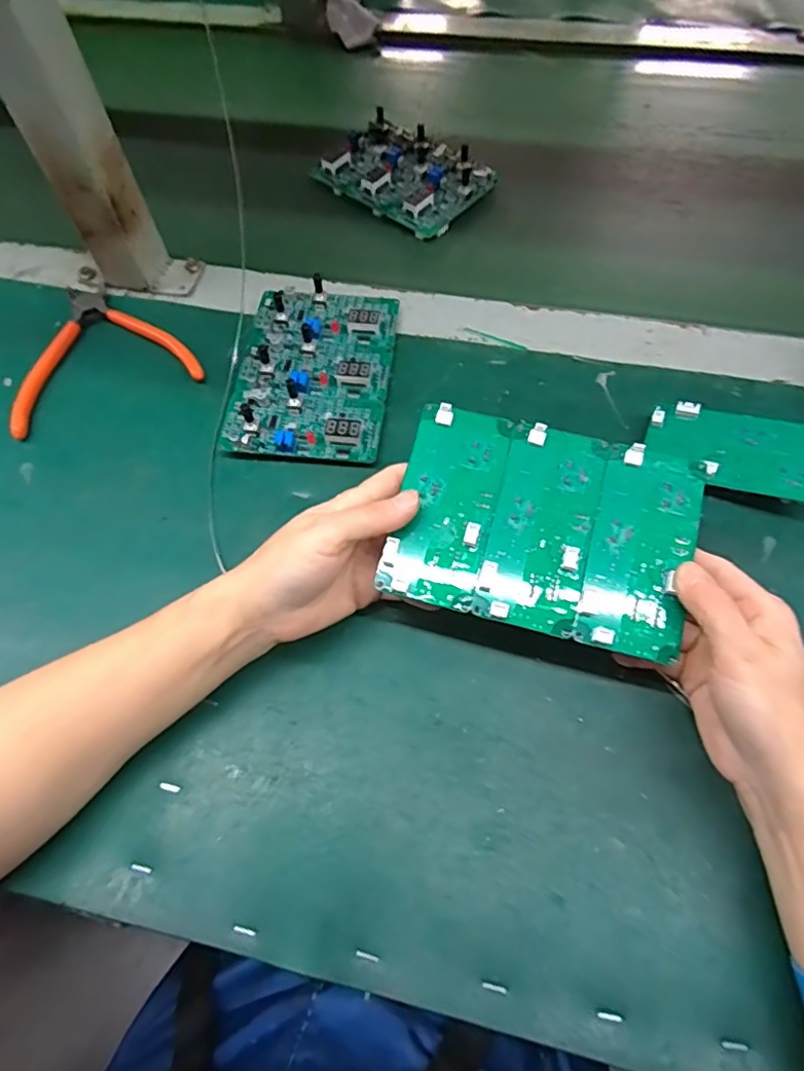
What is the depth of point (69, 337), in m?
0.43
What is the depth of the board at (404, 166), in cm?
52.1
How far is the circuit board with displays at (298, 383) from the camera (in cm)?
41.5
